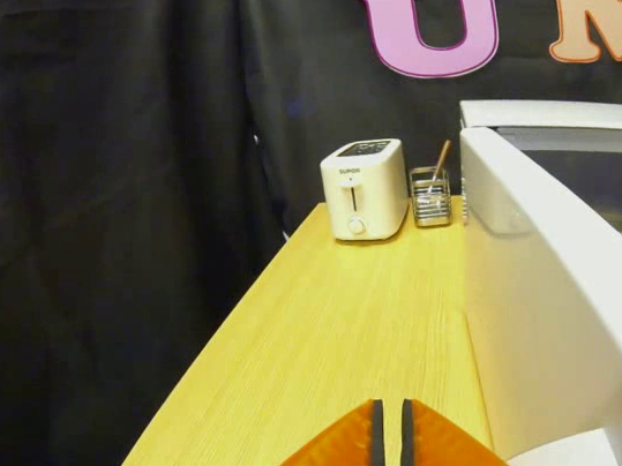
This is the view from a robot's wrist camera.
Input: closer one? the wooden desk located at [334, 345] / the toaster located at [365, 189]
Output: the wooden desk
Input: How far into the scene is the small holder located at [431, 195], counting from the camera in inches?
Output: roughly 24.0 inches
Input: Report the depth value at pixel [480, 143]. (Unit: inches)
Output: roughly 10.3 inches
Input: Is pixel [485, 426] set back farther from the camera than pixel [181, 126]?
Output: no
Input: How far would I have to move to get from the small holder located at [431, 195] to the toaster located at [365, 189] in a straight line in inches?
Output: roughly 5.0 inches
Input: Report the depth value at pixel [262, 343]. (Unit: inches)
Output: roughly 16.8 inches
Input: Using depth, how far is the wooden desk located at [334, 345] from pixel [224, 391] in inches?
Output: roughly 5.4 inches
